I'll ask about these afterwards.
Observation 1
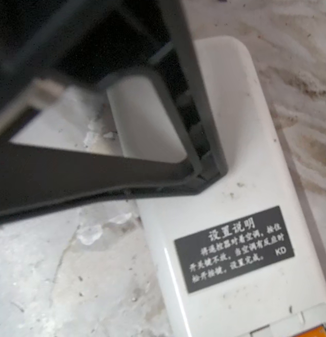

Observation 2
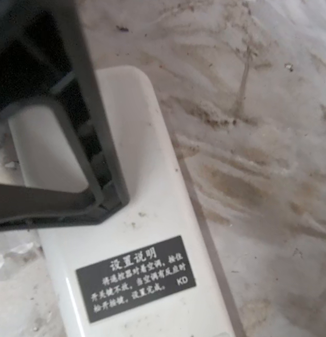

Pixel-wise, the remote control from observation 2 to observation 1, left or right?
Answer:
Right
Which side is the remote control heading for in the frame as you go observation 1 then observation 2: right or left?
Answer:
Left
